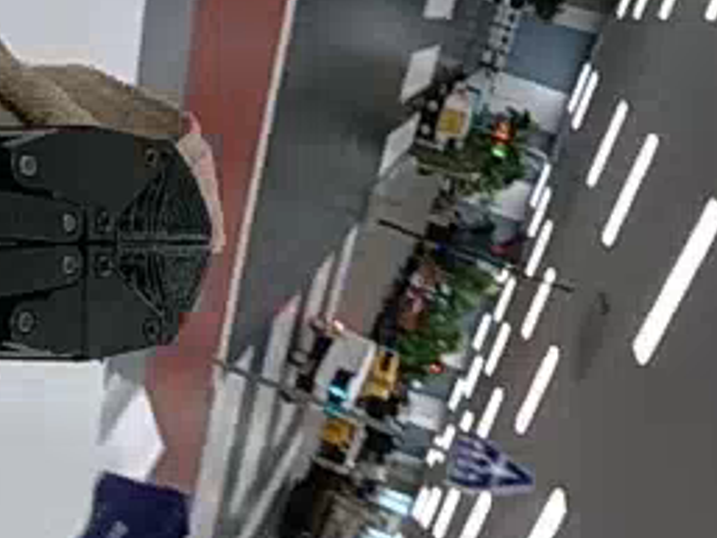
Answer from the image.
From this vantage point, how far off is the spot at x=676, y=137? (Unit: m) Answer in a sentence.

The camera is 5.22 m from the spot at x=676, y=137.

How far apart, point to point, are the spot at x=676, y=137 and the spot at x=657, y=324? (Unit: m) Answer in a sentence.

That's roughly 2.04 m.

Relative to the camera, is the spot at x=182, y=422 nearer than the spot at x=645, y=90?

Yep

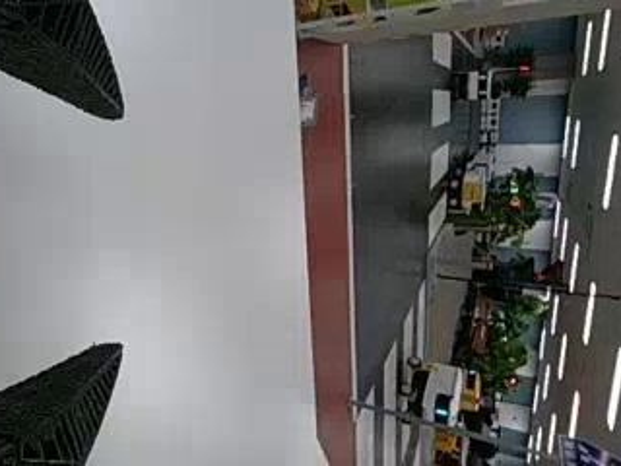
From this vantage point, how far off is the spot at x=431, y=117? (Unit: m) Answer in a sentence.

The camera is 6.11 m from the spot at x=431, y=117.

How far apart, point to point, are the spot at x=99, y=169 and the spot at x=160, y=49? (Unit: m) Answer in a sentence.

That's roughly 0.12 m.

Relative to the camera, is the spot at x=447, y=86 nearer than the spot at x=544, y=255?

Yep

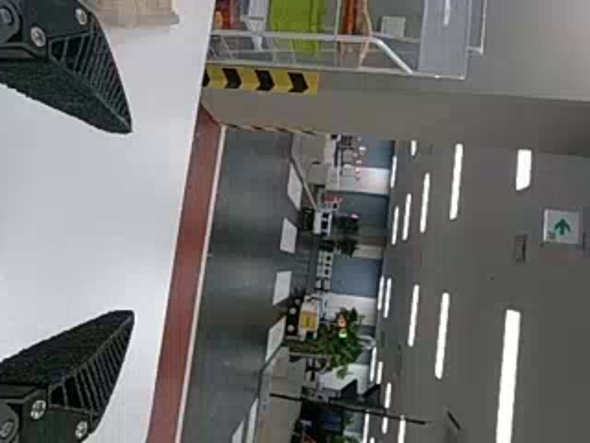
From this vantage point, how far off is the spot at x=509, y=54? (Unit: m) Answer in a sentence.

The camera is 2.07 m from the spot at x=509, y=54.

How far apart, point to point, are the spot at x=106, y=141 and the spot at x=207, y=281? (Unit: m) Answer in a sentence.

That's roughly 2.97 m.

Relative to the camera, is the spot at x=106, y=141 nearer than the spot at x=271, y=418?

Yep

